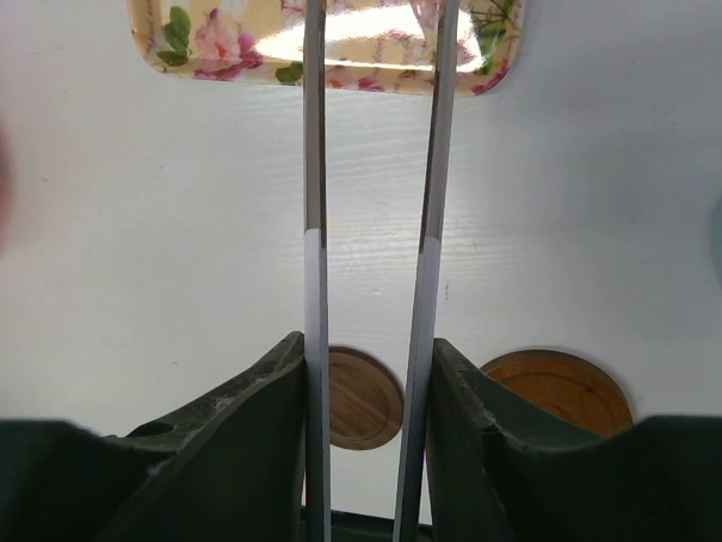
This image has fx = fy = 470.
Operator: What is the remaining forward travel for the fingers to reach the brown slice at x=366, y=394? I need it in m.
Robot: 0.074 metres
